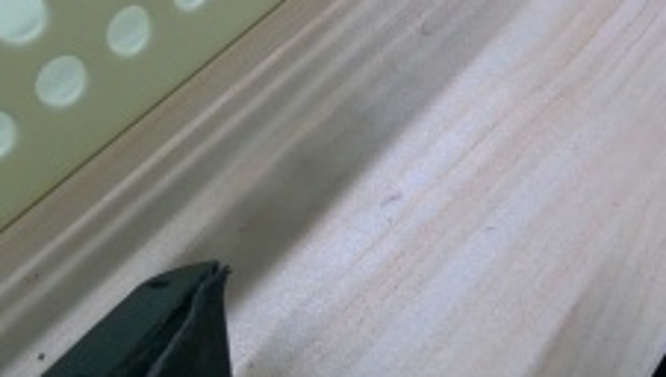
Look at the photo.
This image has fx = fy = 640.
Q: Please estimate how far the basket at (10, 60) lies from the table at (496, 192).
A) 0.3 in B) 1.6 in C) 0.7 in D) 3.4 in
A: D
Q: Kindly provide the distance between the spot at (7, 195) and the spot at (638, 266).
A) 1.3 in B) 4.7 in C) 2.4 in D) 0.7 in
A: B
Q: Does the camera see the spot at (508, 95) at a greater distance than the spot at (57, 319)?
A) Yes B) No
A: A
